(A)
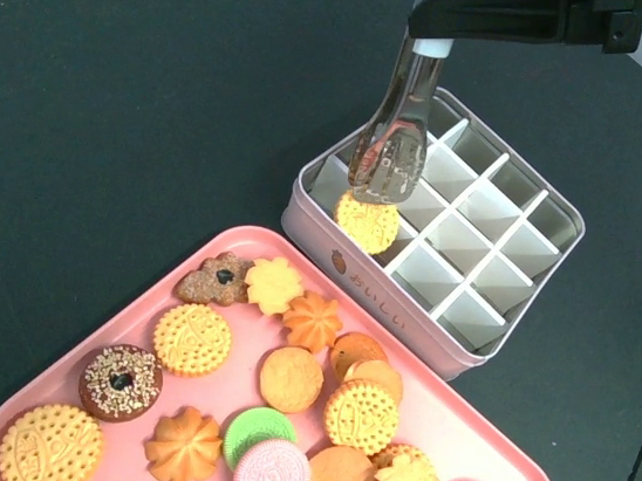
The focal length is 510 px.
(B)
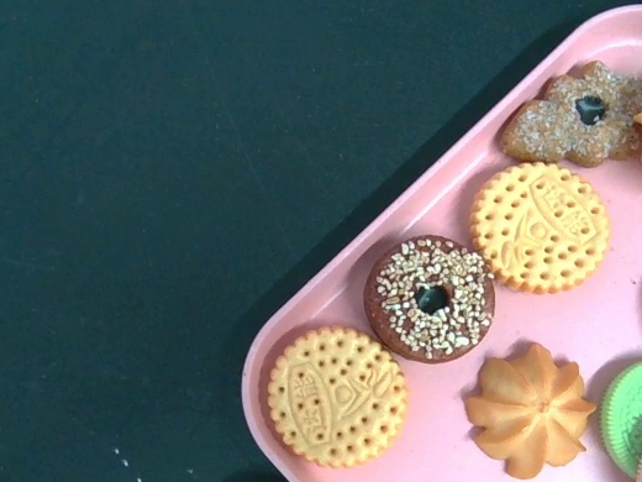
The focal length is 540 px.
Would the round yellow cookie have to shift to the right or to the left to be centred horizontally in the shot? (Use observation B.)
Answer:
left
